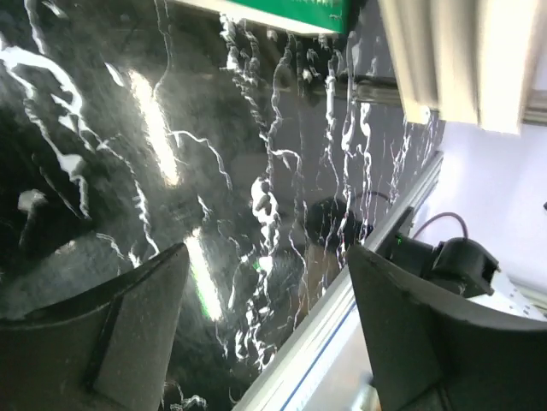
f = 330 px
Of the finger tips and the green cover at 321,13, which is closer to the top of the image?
the green cover at 321,13
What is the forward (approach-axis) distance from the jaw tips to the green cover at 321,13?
124 mm
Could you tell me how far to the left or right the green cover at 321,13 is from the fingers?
right 28 mm
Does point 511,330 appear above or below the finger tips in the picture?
below
